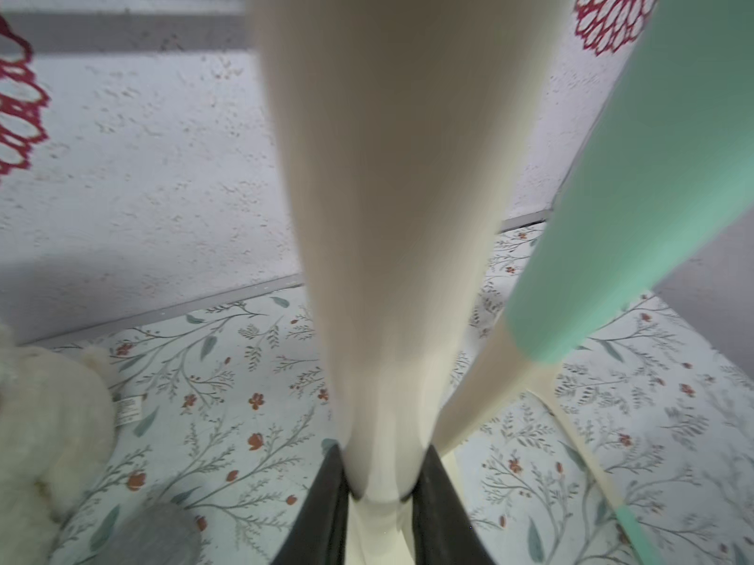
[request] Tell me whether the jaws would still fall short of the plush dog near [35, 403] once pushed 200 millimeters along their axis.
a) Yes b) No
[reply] b
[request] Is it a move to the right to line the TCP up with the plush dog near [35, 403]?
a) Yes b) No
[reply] b
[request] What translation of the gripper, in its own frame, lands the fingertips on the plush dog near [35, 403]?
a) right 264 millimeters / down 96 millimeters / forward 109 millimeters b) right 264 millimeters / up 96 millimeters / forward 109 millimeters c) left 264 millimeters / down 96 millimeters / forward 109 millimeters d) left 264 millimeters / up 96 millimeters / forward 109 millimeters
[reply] c
